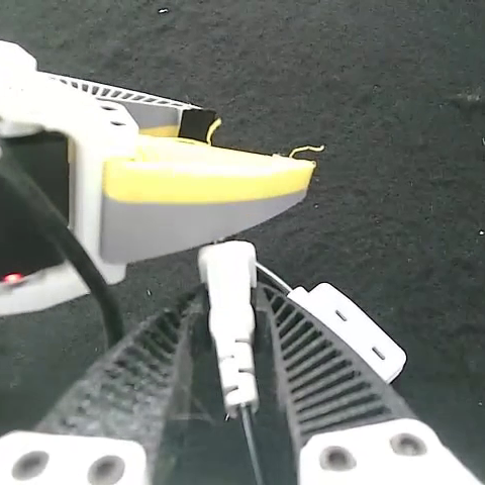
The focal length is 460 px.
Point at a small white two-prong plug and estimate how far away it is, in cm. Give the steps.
Pixel: (229, 327)
Opposite edges: (224, 243), (252, 408)
Span in pixels = sqrt((252 - 224)**2 + (408 - 243)**2) = 167 px
Actual span ~ 4.3 cm
Distance = focal length * actual span / span in pixels = 460 * 4.3 / 167 = 11.8 cm
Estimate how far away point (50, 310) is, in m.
0.221
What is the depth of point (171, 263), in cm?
23.0
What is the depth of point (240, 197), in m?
0.115
